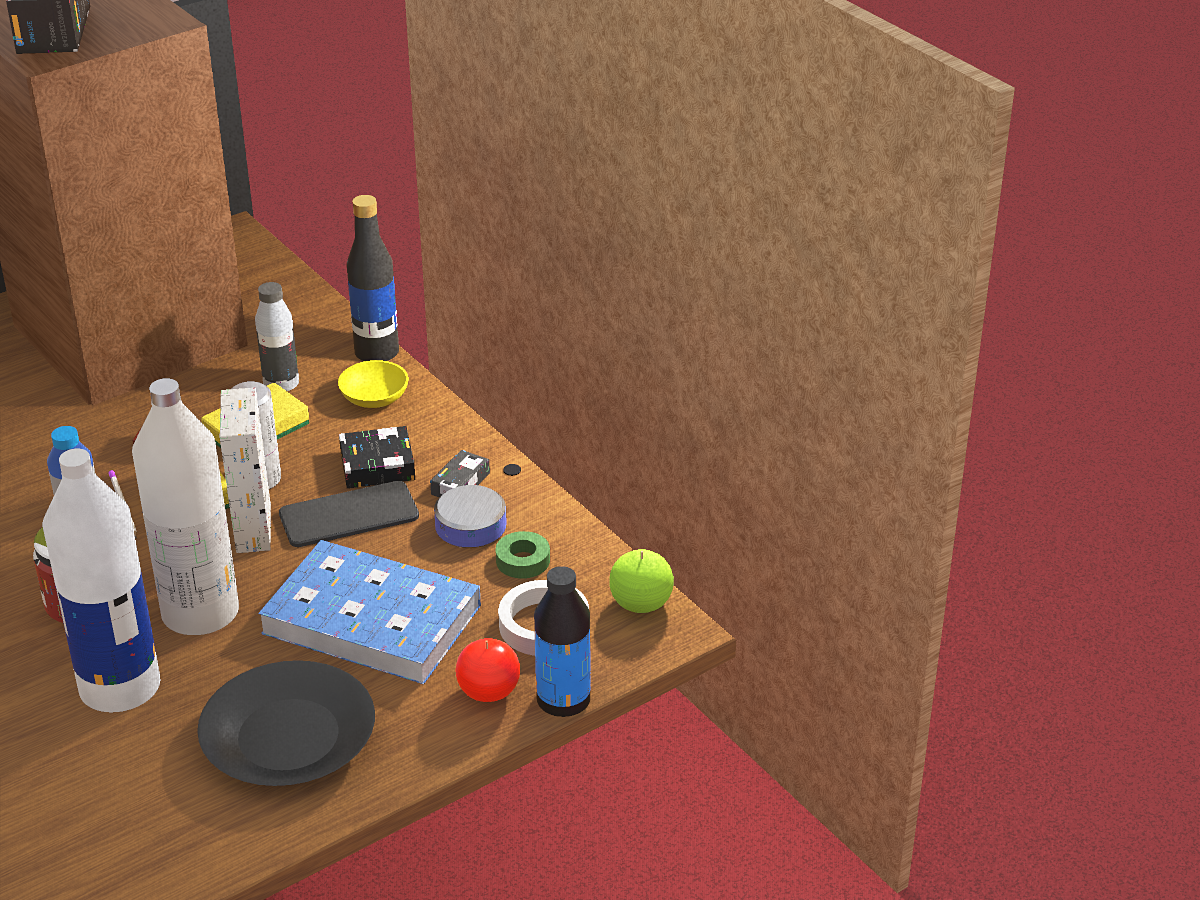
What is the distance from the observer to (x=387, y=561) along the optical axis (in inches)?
91.77

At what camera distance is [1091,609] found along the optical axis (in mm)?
3252

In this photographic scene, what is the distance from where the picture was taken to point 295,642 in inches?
89.17

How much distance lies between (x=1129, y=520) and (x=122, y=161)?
1824 mm

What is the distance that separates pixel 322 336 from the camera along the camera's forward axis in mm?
2757

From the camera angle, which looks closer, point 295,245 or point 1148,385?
point 1148,385

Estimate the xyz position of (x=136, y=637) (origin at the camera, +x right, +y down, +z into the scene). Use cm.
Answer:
(-48.9, 19.8, 214.0)

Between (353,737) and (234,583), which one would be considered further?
(234,583)

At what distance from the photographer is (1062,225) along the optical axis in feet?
13.80

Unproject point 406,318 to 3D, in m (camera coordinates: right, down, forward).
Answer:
(-0.375, -0.255, 3.932)

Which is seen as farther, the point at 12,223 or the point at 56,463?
the point at 12,223

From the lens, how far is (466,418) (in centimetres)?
260.5

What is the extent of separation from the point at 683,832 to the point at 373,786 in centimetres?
88.0

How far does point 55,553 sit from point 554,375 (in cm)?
114.2

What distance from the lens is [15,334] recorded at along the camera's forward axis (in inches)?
108.76

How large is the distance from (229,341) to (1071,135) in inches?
95.97

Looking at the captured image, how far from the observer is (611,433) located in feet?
9.80
